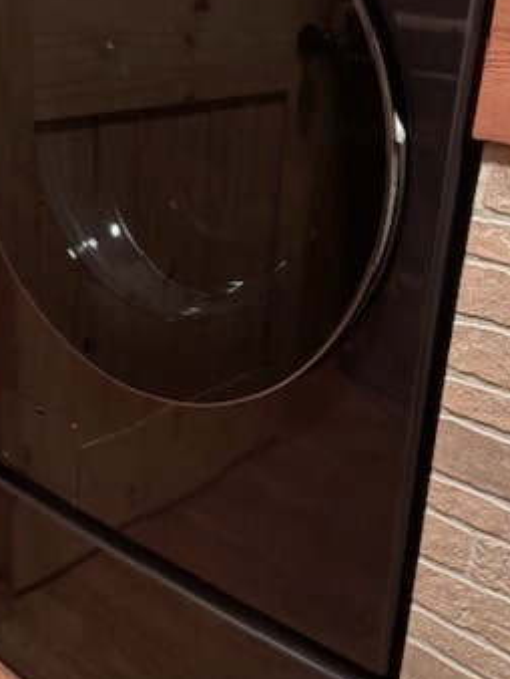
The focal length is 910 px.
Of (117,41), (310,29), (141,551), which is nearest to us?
(310,29)

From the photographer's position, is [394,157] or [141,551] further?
[141,551]

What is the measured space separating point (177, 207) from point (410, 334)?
0.29 m

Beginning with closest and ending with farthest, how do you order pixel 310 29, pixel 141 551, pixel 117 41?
pixel 310 29 → pixel 117 41 → pixel 141 551

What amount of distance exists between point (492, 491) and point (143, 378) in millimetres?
407

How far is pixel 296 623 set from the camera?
1.07m

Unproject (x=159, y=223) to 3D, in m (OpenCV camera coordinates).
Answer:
(-0.11, -0.13, 1.00)

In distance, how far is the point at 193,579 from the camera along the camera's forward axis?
116 centimetres

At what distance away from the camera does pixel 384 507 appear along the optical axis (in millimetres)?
951

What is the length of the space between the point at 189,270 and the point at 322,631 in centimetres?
43

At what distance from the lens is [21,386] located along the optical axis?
4.08 ft

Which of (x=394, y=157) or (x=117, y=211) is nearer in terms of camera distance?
(x=394, y=157)

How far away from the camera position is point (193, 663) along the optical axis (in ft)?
3.89

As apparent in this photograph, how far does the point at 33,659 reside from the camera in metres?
1.41

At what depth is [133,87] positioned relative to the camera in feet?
3.10

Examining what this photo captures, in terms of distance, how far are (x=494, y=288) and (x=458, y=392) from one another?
0.11 metres

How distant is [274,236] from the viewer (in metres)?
0.90

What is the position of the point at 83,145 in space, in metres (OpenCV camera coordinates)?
(-0.19, -0.22, 1.01)

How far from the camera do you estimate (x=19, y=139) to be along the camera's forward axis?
1.06m

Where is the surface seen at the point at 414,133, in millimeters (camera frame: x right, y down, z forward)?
(141, -182, 797)

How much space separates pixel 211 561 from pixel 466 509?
35cm

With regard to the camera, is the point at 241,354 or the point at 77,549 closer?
the point at 241,354

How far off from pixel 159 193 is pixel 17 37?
26 cm
